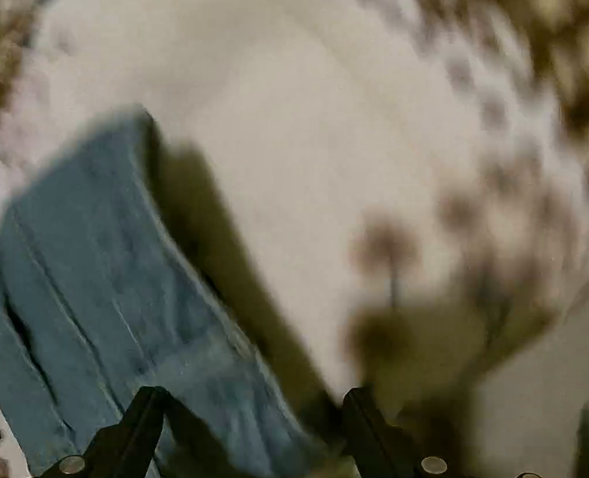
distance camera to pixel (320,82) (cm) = 15
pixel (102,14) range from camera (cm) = 18
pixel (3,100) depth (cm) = 24
